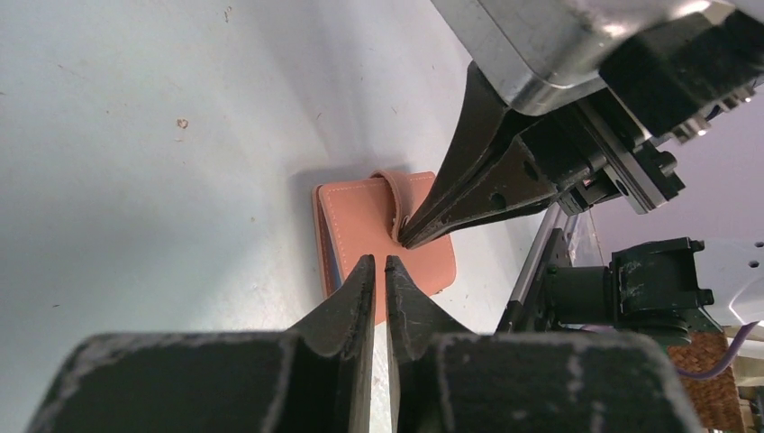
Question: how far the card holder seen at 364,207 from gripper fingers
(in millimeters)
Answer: Distance is 57mm.

